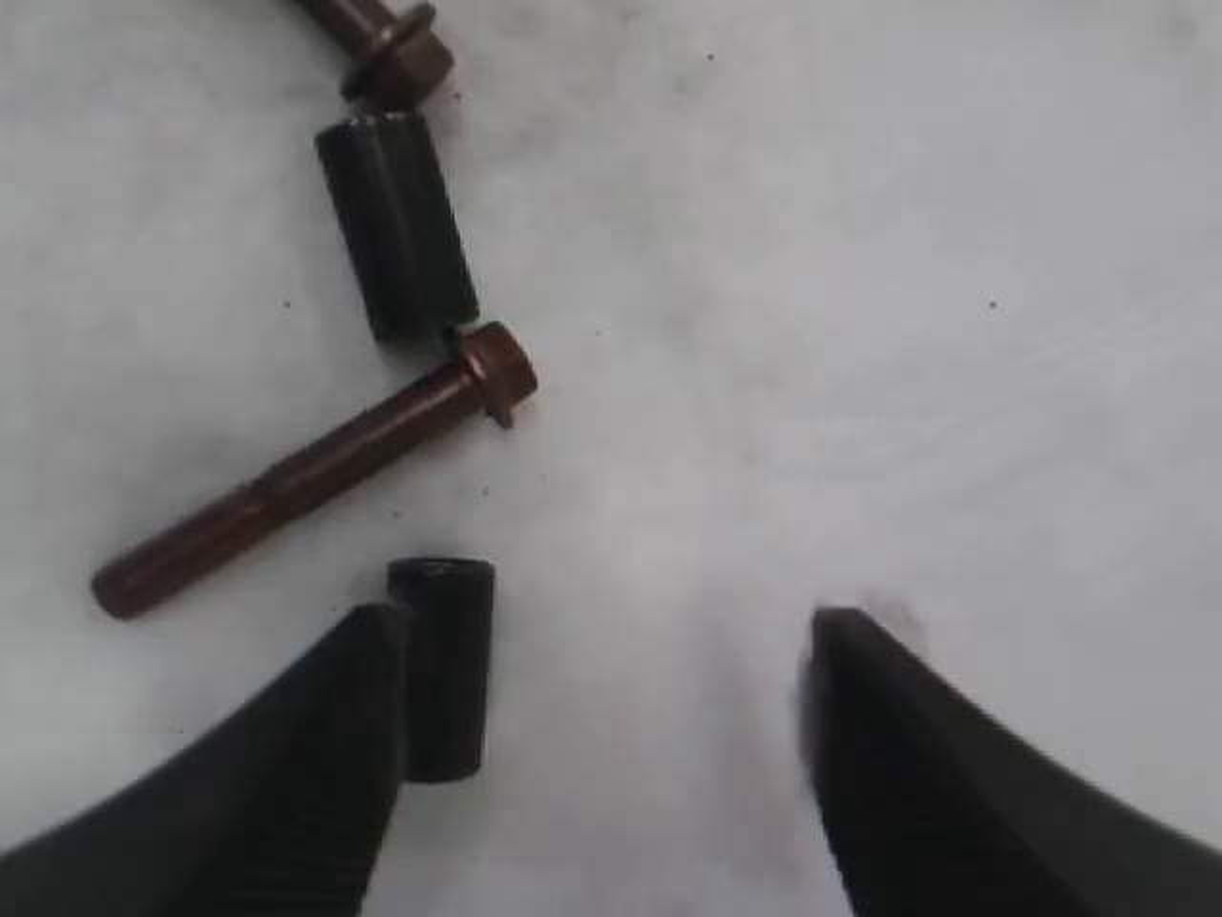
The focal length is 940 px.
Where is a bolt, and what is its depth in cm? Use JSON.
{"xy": [316, 469], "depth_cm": 14.8}
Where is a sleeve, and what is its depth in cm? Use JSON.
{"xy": [443, 665], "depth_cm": 15.2}
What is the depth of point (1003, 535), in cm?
21.3
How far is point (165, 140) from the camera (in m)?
0.14
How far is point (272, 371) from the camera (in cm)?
15.1
